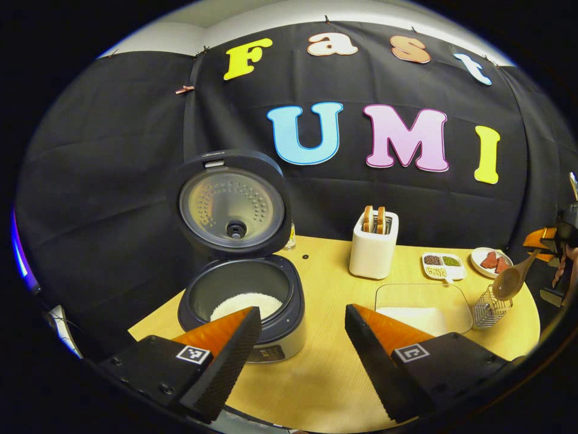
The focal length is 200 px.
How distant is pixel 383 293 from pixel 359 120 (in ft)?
2.32

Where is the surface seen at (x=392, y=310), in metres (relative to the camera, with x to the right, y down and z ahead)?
(0.245, 0.255, 0.364)

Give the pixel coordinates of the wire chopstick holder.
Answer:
(488, 309)

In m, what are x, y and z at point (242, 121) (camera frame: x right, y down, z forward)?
(-0.238, -0.536, 0.828)

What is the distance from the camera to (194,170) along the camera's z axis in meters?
0.28

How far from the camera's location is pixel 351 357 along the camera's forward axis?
10.56 inches

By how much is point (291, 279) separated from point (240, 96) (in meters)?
0.97

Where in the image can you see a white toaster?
(374, 244)

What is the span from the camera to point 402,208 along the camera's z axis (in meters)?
0.69

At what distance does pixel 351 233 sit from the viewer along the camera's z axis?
2.629 ft

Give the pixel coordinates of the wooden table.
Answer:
(326, 374)

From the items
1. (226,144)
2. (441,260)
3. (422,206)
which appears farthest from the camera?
(226,144)

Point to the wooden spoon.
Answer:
[509,281]

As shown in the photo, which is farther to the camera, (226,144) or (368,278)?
(226,144)

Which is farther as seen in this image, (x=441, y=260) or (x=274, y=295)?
(x=441, y=260)

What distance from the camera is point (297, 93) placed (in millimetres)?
683

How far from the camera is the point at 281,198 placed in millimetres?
338

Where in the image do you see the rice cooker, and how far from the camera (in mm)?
(241, 301), 405 mm

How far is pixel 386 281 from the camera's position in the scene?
1.618 ft

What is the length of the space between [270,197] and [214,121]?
0.81m

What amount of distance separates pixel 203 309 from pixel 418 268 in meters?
0.64

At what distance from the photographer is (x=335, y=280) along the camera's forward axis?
53.3 cm
